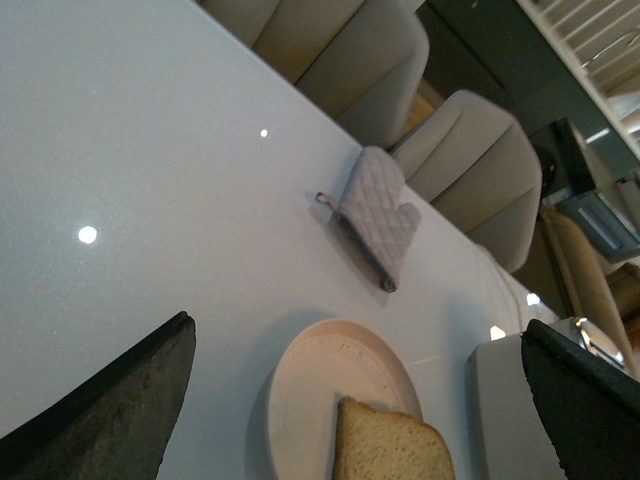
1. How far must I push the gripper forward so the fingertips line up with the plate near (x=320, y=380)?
That'd be 9 in.
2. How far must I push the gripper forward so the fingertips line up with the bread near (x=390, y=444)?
That'd be 7 in.
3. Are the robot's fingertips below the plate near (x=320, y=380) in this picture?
No.
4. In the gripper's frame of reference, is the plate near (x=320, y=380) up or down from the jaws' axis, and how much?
Move the gripper 11 in down.
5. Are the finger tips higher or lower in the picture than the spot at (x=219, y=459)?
In the picture, the finger tips appear higher than the spot at (x=219, y=459).
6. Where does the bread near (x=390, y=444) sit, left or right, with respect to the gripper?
I'd say right.
